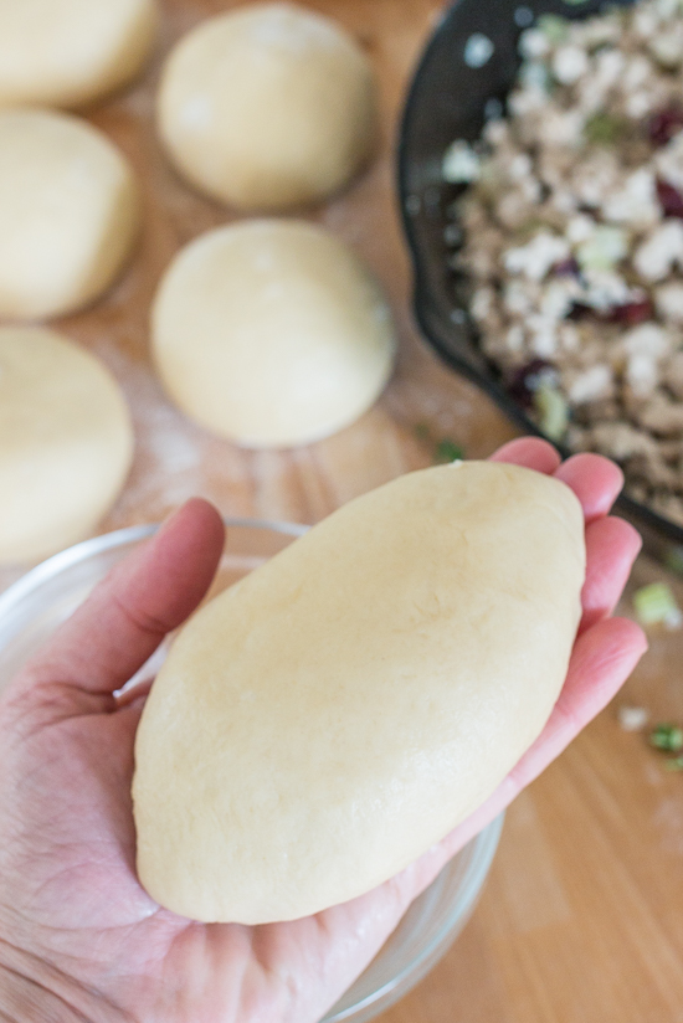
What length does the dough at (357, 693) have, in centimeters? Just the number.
13.0
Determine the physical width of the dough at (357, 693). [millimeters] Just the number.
72
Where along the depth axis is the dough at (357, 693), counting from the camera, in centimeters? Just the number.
27.4
